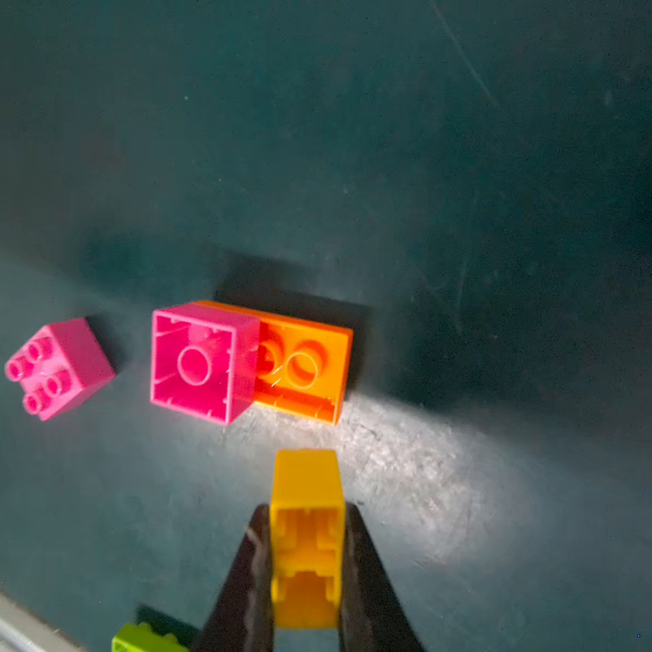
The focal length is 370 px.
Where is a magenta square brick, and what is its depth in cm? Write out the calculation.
Pixel: (62, 368)
Edge pixels: (22, 388), (98, 345)
Size in pixels = sqrt((98 - 22)^2 + (388 - 345)^2) = 87 px
Physical size ≈ 3.9 cm
Depth = focal length * physical size / size in pixels = 370 * 3.9 / 87 = 16.6 cm
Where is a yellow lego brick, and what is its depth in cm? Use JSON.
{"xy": [308, 508], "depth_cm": 7.6}
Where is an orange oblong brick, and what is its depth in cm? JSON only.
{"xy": [305, 349], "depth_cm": 13.1}
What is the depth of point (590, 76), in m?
0.11
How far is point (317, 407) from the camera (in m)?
0.13
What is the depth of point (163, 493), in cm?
18.1
